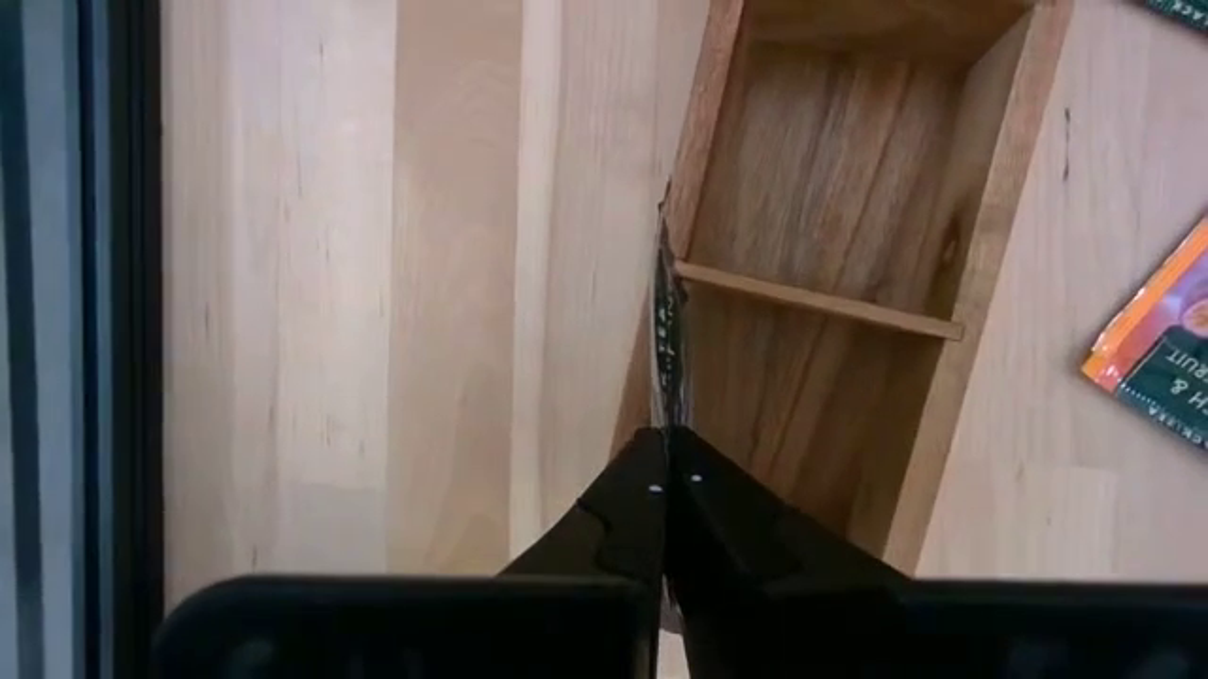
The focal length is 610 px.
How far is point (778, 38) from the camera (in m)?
0.17
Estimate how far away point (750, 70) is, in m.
0.18
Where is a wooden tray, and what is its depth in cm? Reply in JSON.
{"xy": [865, 106], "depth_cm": 18.0}
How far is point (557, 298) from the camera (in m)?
0.21
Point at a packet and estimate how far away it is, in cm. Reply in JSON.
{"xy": [1146, 364], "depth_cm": 17.1}
